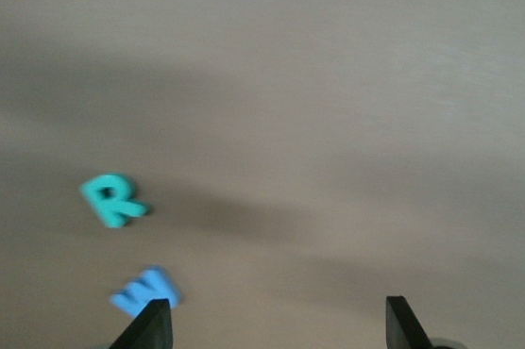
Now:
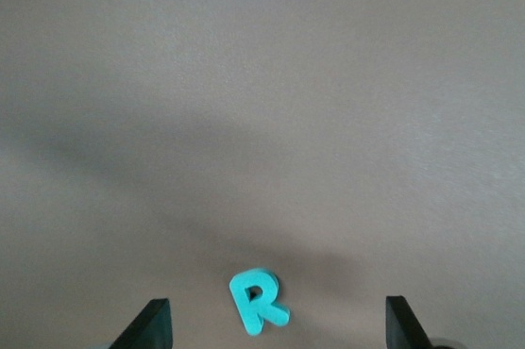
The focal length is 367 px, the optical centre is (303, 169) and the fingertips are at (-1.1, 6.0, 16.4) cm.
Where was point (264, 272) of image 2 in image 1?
[119, 176]
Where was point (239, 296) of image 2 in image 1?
[90, 196]
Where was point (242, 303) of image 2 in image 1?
[95, 202]
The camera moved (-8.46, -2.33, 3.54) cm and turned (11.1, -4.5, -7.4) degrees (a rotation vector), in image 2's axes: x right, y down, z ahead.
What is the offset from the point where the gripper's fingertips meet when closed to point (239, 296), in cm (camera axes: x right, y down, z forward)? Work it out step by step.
In image 1: (90, 196)
Lens distortion: small
Without the rotation = (90, 196) rotated by (-11.1, 4.5, 7.4) degrees = (116, 241)
Disparity in x = 116 - 239 = -123 px
Pixels from centre = 116 - 303 = -187 px
Depth = (focal length × move right - pixels from centre × move ahead) / disparity = (367 × (-8.46) - (-187) × 3.54) / (-123) = (-3104.82 - (-661.98)) / (-123) = -2442.84 / (-123) = 19.9 cm
Right of the camera = (x - centre x) × depth / focal length = (239 - 303) × 19.9 / 367 = -3.5 cm
Down from the camera = (y - centre y) × depth / focal length = (296 - 169) × 19.9 / 367 = 6.9 cm
Offset = (right, down, depth) - fingertips = (-3.5, 6.9, 19.9) - (-1.1, 6.0, 16.4) = (-2.4, 0.9, 3.5) cm
Between the fingers? no
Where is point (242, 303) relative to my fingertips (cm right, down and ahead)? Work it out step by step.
In image 1: (95, 202)
Lens distortion: small
Without the rotation = (95, 202) rotated by (-11.1, 4.5, 7.4) degrees = (119, 247)
Disparity in x = 119 - 242 = -123 px
Pixels from centre = 119 - 303 = -184 px
Depth = (focal length × move right - pixels from centre × move ahead) / disparity = (367 × (-8.46) - (-184) × 3.54) / (-123) = (-3104.82 - (-651.36)) / (-123) = -2453.46 / (-123) = 19.9 cm
Right of the camera = (x - centre x) × depth / focal length = (242 - 303) × 19.9 / 367 = -3.3 cm
Down from the camera = (y - centre y) × depth / focal length = (303 - 169) × 19.9 / 367 = 7.3 cm
Offset = (right, down, depth) - fingertips = (-3.3, 7.3, 19.9) - (-1.1, 6.0, 16.4) = (-2.2, 1.3, 3.5) cm
Between the fingers? no
